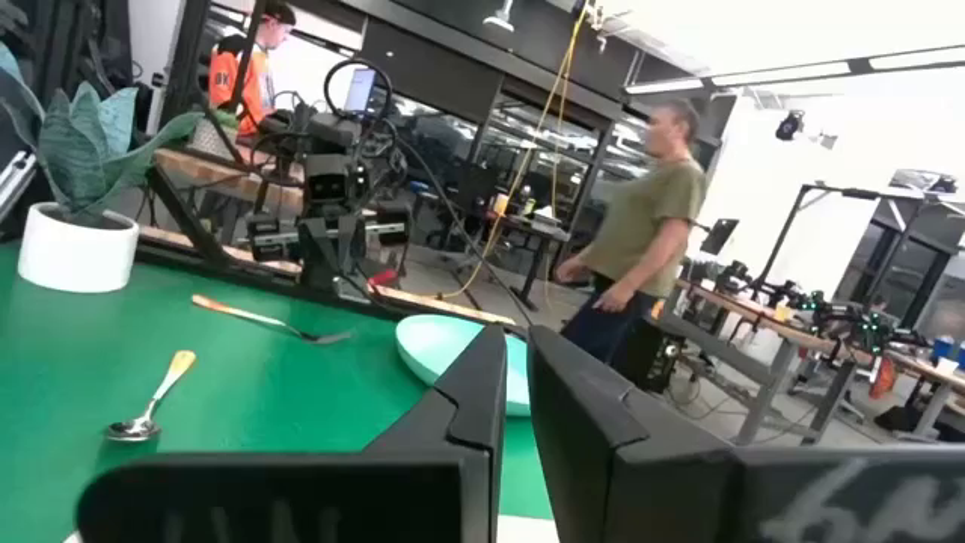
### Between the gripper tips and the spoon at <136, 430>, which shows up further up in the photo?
the gripper tips

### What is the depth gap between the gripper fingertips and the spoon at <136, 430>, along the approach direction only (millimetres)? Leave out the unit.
179

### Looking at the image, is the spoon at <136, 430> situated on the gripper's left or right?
left

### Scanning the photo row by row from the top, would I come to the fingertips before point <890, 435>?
yes

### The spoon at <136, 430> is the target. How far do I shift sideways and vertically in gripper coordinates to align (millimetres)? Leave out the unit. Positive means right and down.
-247, 165

